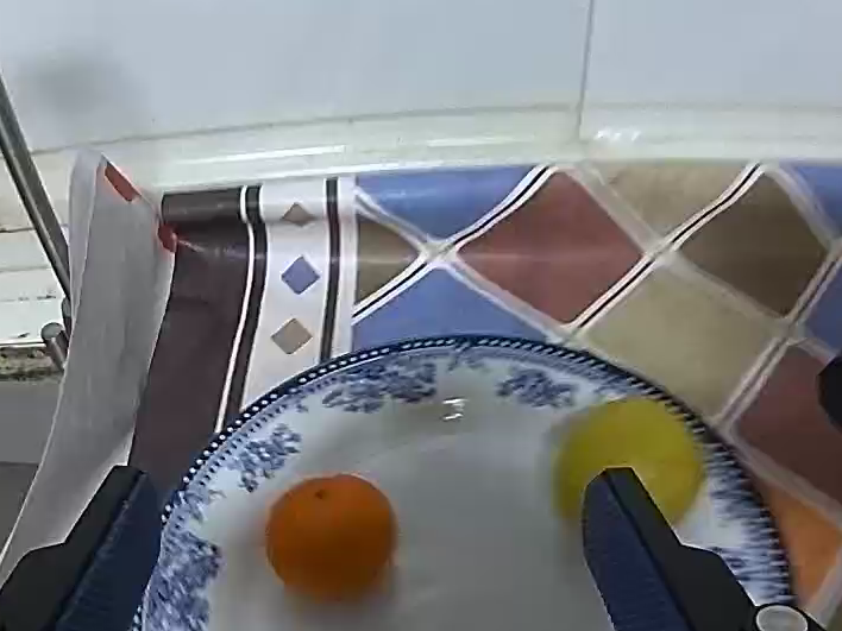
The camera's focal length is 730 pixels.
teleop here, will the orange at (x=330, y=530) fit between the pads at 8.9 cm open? Yes.
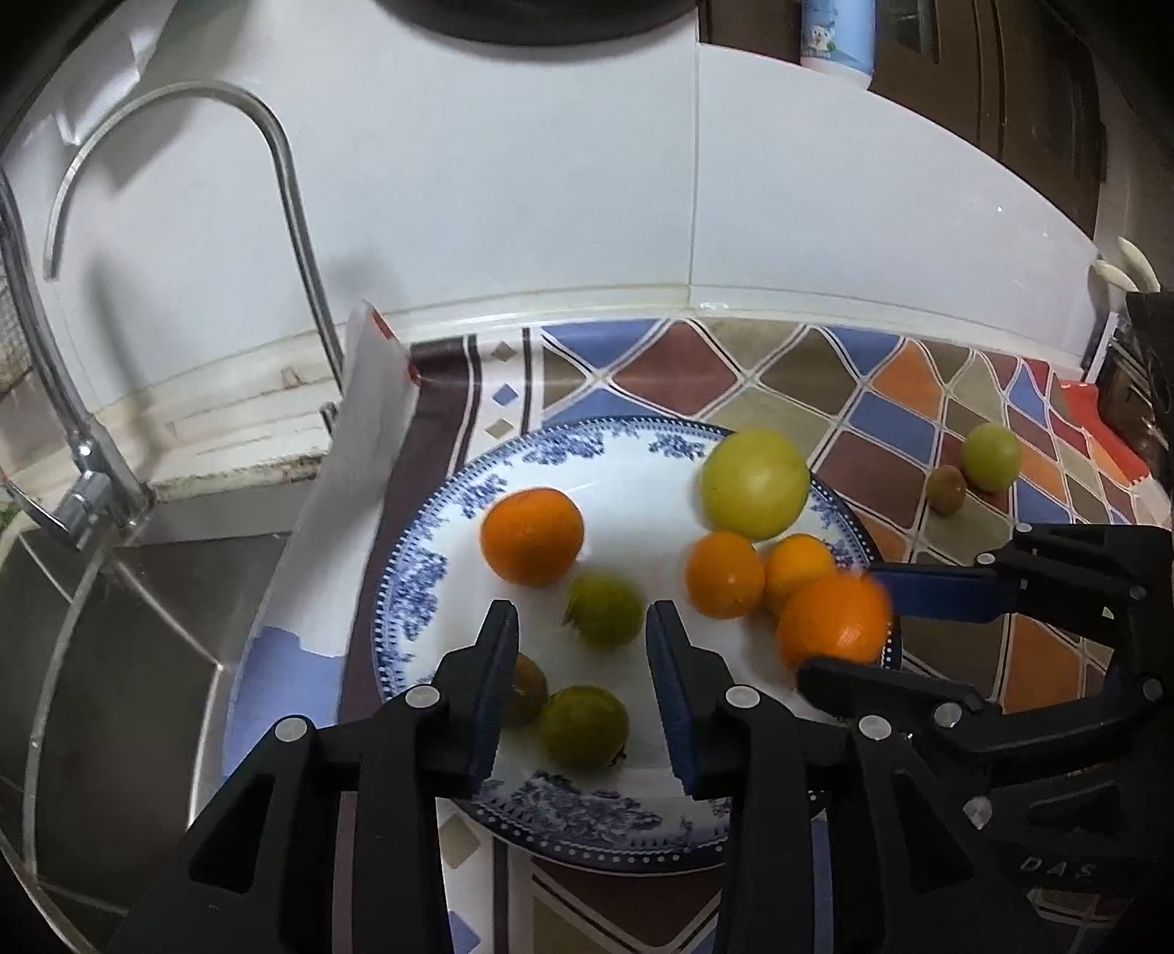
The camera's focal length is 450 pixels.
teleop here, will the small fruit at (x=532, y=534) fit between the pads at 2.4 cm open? No.
